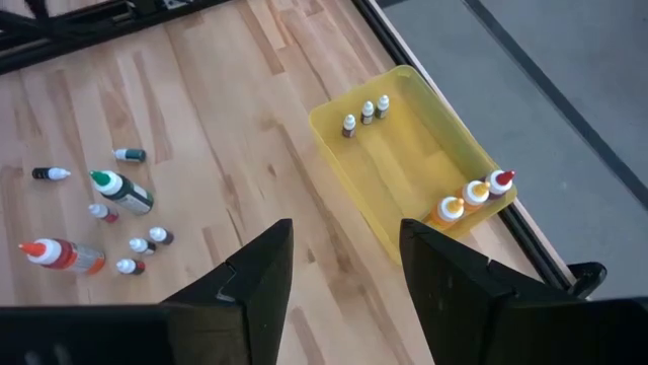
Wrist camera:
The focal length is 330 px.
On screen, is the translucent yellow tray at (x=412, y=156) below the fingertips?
No

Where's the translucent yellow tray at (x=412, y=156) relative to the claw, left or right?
Right

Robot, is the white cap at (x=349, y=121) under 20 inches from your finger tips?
Yes

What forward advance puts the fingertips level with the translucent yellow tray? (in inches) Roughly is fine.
16 inches

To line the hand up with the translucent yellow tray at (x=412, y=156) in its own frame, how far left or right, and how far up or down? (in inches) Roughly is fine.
Right: 5 inches; down: 4 inches

